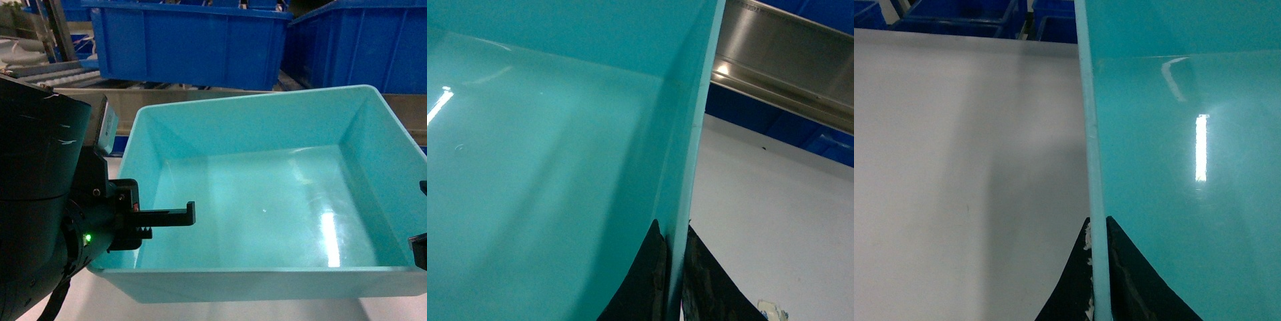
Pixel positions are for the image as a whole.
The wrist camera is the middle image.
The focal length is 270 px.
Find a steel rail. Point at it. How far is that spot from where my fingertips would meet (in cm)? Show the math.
Where the fingertips would meet: at (669, 228), depth ≈ 10.1 cm
Steel rail: at (781, 60), depth ≈ 31.7 cm
Forward = object depth - fingertip depth = 31.7 - 10.1 = 21.6 cm
Right of the fingertips ≈ 15.1 cm
Down from the fingertips ≈ -14.9 cm
Total distance = √(forward² + right² + down²) = √(21.6² + 15.1² + (-14.9)²) = 30.3 cm
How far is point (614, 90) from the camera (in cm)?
22.8
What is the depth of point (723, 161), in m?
0.383
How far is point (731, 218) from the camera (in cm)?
33.0
